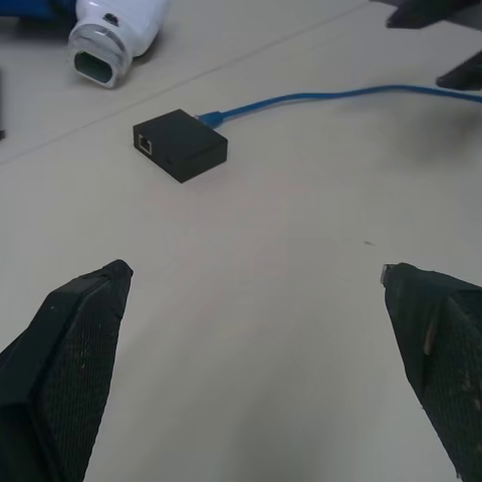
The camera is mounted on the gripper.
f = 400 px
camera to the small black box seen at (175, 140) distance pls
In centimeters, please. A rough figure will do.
The small black box seen at (175, 140) sits about 27 centimeters away.
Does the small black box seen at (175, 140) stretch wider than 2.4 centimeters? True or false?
true
